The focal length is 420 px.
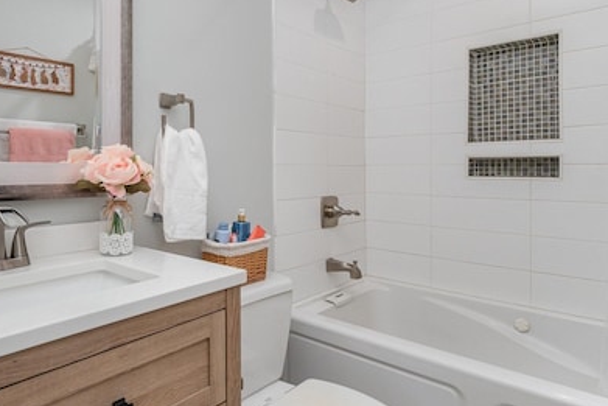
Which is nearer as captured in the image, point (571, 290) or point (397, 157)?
point (571, 290)

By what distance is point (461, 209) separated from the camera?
2201 mm

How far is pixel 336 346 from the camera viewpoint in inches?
65.4

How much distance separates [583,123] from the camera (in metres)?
1.92

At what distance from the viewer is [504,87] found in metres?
2.08

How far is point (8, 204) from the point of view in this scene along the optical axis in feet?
3.12

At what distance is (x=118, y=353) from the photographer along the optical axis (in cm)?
69

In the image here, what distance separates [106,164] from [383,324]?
5.62 ft

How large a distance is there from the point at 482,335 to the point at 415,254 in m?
0.45

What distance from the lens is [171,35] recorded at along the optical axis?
134 centimetres

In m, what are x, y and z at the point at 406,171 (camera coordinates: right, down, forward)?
(0.51, -0.17, 2.33)

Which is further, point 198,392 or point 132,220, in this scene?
point 132,220

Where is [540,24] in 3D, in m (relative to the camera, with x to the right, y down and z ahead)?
(0.98, -0.77, 1.97)

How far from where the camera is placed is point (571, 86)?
1.94 metres

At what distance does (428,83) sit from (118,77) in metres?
1.59

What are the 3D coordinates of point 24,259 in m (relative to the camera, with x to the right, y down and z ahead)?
(-0.67, 0.14, 0.93)

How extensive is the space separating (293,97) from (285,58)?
17 cm

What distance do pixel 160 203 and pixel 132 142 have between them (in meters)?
0.21

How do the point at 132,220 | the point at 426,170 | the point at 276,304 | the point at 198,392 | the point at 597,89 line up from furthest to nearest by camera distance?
the point at 426,170, the point at 597,89, the point at 276,304, the point at 132,220, the point at 198,392

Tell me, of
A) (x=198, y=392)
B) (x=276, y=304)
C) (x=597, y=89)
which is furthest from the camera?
(x=597, y=89)

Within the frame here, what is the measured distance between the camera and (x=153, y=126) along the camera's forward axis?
1292 mm

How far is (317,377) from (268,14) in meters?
1.47
